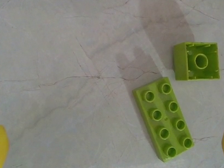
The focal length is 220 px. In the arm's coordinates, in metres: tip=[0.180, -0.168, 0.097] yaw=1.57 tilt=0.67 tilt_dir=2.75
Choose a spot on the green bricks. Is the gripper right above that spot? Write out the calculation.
Green bricks: pixel (162, 126)
Spot straight below the gripper: (84, 115)
Offset right in the image ≈ 0.063 m
Offset up in the image ≈ -0.010 m
Image right, in the arm's axes = (cos(yaw), sin(yaw)) = (cos(1.57), sin(1.57)) = (0.001, 1.000)
Image up, in the arm's axes = (-sin(yaw), cos(yaw)) = (-1.000, 0.001)
Move = offset right × image right + offset up × image up = 0.063 × (0.001, 1.000) + (-0.010) × (-1.000, 0.001) = (0.010, 0.063) m
New position = tip + move = (0.180, -0.168) + (0.010, 0.063) = (0.190, -0.105) m
Length of the move = √(0.010² + 0.063²) = 0.064 m
Lined up (within 0.02 m)? 0.064 ≥ 0.02, so no
